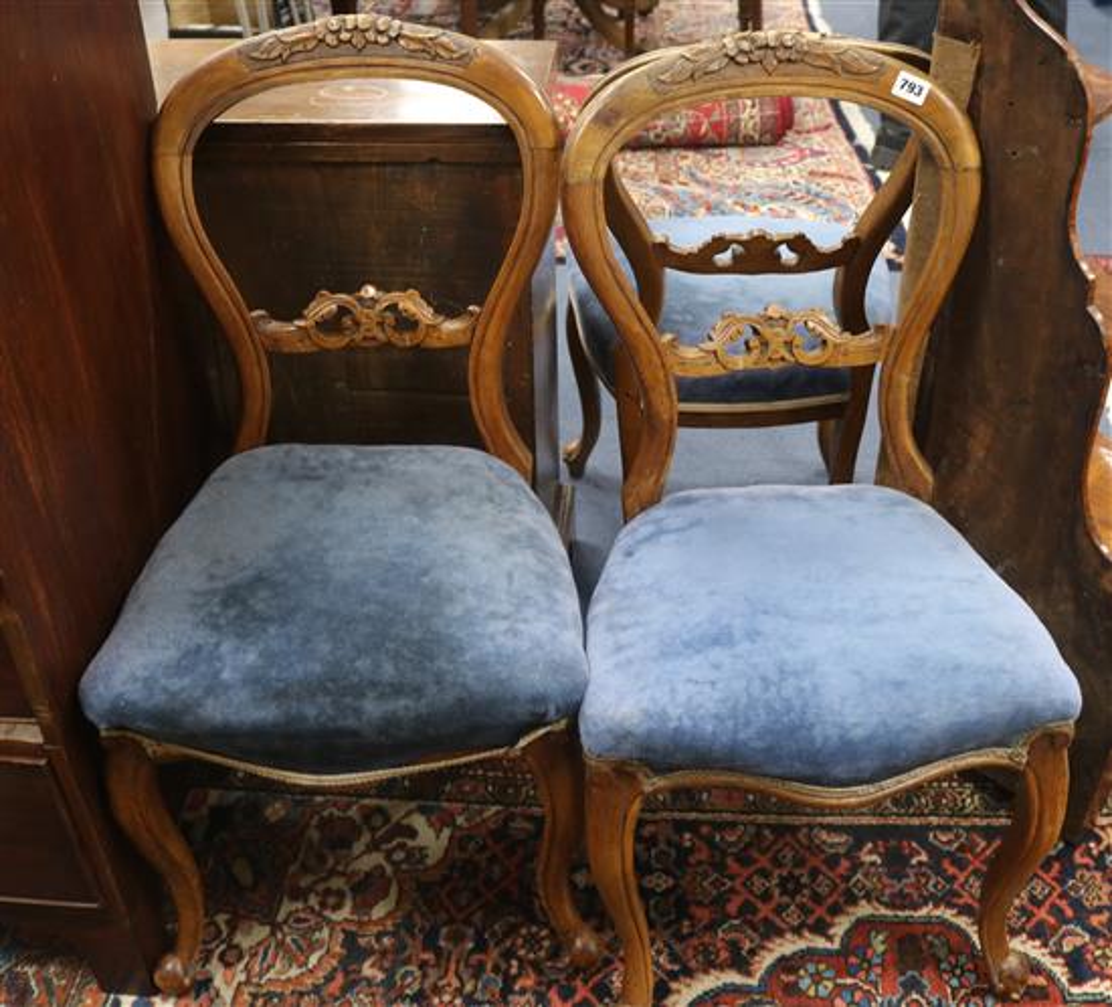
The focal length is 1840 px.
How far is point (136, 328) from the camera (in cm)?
179.3
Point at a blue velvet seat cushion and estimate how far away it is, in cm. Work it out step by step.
Pixel: (348, 615)
Edges: (102, 648), (571, 587)
Apparent size = sqrt((571 - 102)^2 + (648 - 587)^2) = 473 px
True size ≈ 43.0 cm
Distance = focal length * true size / apparent size = 1840 * 43.0 / 473 = 167.3 cm
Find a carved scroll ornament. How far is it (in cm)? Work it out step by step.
Pixel: (767, 57)
Edges: (662, 63), (874, 53)
Apparent size = sqrt((874 - 662)^2 + (63 - 53)^2) = 212 px
True size ≈ 19.9 cm
Distance = focal length * true size / apparent size = 1840 * 19.9 / 212 = 172.7 cm
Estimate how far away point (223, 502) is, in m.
1.811
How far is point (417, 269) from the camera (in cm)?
193.6
